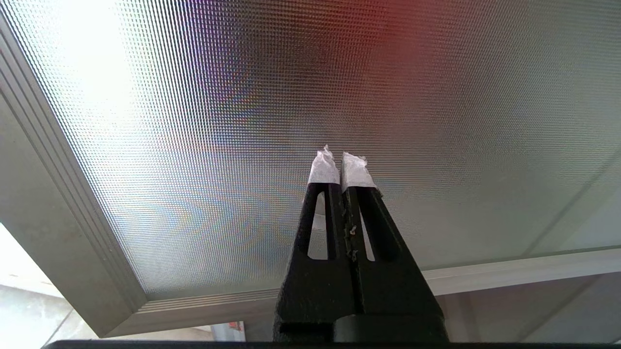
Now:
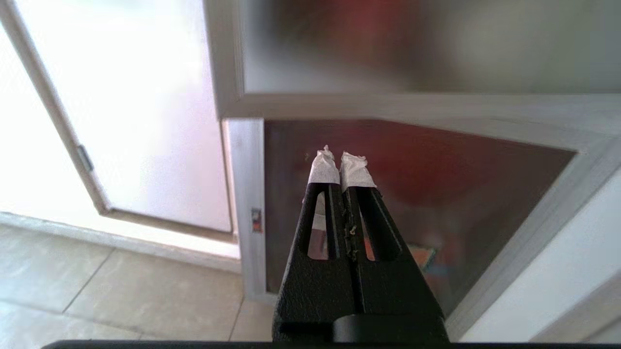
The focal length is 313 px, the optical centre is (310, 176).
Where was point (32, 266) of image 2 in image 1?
out of view
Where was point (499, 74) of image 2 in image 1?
out of view
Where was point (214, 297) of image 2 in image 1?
out of view
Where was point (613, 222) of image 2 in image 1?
out of view
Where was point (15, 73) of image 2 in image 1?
out of view
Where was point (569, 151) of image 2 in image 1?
out of view
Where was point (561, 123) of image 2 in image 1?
out of view
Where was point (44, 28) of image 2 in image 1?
out of view
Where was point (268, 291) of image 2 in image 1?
out of view
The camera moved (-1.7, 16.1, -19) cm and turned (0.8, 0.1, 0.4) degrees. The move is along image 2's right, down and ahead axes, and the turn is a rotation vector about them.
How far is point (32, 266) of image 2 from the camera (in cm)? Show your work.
Same point in image 1: out of view, so can't triangulate
Depth: about 117.9 cm
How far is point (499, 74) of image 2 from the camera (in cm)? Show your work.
Same point in image 1: out of view, so can't triangulate
Depth: about 36.4 cm
